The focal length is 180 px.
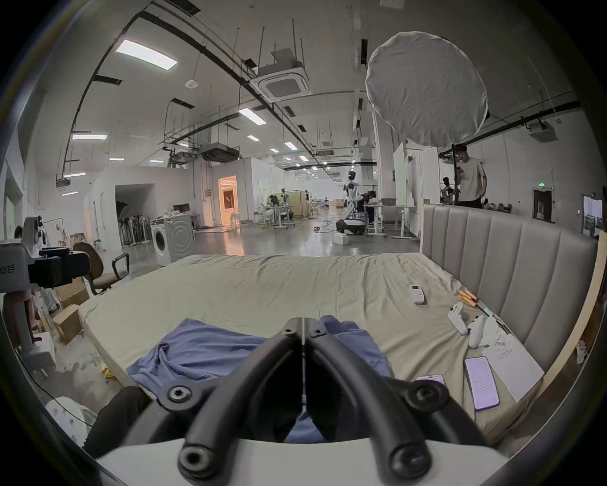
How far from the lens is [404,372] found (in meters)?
0.302

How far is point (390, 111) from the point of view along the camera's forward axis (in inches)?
37.57

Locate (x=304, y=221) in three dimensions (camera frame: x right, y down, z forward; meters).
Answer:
(0.036, -0.836, 6.931)

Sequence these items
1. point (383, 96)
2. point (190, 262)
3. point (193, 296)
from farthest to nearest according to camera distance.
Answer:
1. point (190, 262)
2. point (383, 96)
3. point (193, 296)

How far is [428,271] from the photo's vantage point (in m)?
0.802

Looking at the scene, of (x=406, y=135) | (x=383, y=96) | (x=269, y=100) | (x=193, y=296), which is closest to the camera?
(x=193, y=296)

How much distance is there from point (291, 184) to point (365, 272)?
7.369 metres

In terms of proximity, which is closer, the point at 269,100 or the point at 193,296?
the point at 193,296

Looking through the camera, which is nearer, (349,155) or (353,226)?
(353,226)

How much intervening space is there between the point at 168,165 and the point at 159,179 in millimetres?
1104

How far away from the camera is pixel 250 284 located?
0.845 metres

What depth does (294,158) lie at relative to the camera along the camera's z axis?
762.3 centimetres

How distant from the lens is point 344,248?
124.22 inches

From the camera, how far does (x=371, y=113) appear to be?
544.0 cm

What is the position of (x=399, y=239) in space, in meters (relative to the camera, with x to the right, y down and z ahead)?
(2.083, -0.083, 3.551)

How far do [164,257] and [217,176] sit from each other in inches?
240.42

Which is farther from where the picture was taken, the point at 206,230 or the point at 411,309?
the point at 206,230

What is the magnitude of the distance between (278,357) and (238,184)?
8114 millimetres

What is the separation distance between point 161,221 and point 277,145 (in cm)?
668.3

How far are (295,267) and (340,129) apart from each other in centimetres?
799.3

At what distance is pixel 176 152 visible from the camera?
5890 mm

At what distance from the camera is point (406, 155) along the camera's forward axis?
3.373 metres

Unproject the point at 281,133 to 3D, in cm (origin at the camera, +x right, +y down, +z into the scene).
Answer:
(-96.8, -486.8, 697.9)
